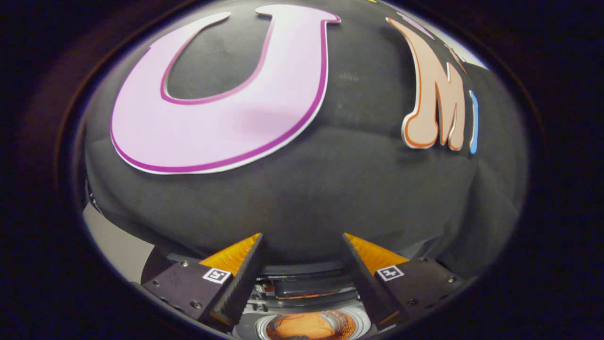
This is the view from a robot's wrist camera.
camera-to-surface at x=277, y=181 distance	142 mm
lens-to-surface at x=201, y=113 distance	98 mm
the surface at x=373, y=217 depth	206 mm
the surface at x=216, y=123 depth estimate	106 mm
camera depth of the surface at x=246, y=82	98 mm
